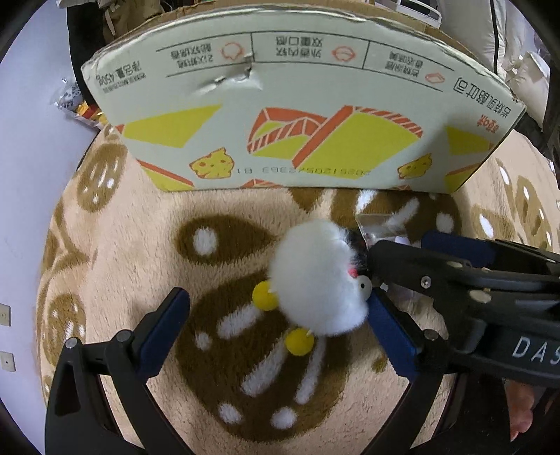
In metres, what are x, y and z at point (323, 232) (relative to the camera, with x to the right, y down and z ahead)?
(0.022, 0.002, 0.099)

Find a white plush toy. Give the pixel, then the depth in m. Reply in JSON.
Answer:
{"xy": [315, 280], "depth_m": 0.092}

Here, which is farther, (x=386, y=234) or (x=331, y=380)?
(x=386, y=234)

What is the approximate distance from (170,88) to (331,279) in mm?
107

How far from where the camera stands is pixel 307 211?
137 mm

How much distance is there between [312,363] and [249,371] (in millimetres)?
38

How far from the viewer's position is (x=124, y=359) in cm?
5.1

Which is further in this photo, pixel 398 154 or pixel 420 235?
pixel 420 235

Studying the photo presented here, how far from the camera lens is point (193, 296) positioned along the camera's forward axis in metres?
0.12

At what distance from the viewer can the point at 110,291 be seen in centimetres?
12.5

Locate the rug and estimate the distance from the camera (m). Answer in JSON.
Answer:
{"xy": [140, 224], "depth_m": 0.143}

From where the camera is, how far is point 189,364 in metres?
0.11

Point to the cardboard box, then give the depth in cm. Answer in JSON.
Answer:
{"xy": [298, 116], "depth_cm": 8.6}

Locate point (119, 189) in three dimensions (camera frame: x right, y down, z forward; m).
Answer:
(-0.151, -0.037, 0.165)

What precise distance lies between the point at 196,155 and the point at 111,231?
0.372 feet

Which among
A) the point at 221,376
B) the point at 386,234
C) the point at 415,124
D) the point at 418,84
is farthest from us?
the point at 386,234

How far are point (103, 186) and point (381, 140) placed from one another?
0.25 meters

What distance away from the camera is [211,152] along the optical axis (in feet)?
0.35

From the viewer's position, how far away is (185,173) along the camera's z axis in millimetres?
123

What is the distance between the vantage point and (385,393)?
0.10 meters
